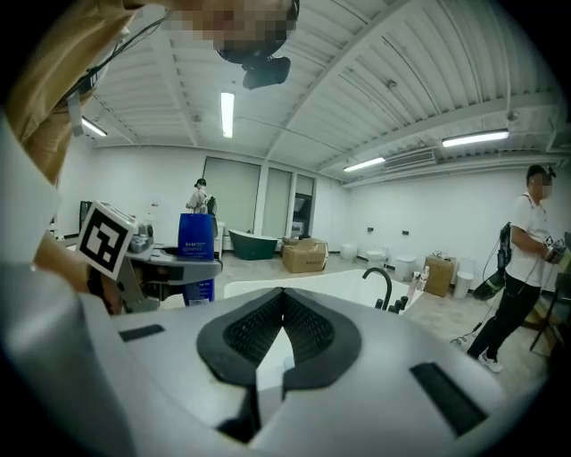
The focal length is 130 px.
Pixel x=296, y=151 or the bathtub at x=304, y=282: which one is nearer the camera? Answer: It's the bathtub at x=304, y=282.
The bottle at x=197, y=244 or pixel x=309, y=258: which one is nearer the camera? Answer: It's the bottle at x=197, y=244.
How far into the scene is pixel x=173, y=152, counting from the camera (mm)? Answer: Around 2752 millimeters.
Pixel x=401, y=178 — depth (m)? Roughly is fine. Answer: 2.89 meters.
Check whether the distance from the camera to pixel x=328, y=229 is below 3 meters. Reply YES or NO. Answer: NO.
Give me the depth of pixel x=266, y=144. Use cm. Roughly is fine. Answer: The depth is 303 centimeters.
